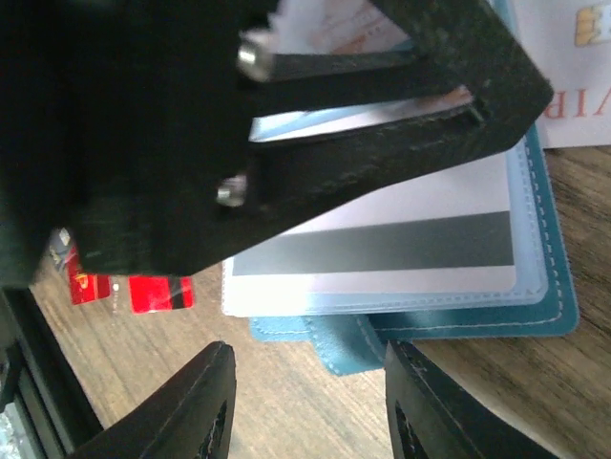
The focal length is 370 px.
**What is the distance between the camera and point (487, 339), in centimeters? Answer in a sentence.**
In camera coordinates, point (487, 339) has a depth of 10.0 centimeters.

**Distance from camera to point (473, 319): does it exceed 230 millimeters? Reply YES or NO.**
NO

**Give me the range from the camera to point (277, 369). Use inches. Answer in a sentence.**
The camera sees point (277, 369) at a depth of 5.7 inches.

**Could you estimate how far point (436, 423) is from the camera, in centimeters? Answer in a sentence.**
Point (436, 423) lies at roughly 6.4 centimeters from the camera.

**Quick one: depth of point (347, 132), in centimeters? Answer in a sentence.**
Point (347, 132) has a depth from the camera of 7.3 centimeters.

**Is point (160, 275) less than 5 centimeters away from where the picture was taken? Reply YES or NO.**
NO

